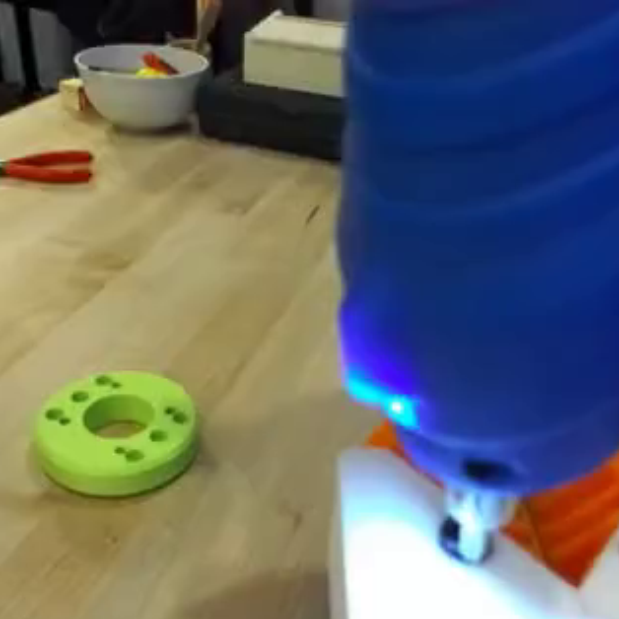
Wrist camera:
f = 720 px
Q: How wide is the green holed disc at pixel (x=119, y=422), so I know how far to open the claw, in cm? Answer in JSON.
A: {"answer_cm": 8.5}
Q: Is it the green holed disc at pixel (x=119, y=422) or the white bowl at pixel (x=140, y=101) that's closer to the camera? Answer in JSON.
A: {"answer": "green holed disc"}
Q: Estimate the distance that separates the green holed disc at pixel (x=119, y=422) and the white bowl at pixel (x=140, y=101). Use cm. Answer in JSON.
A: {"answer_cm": 51.1}
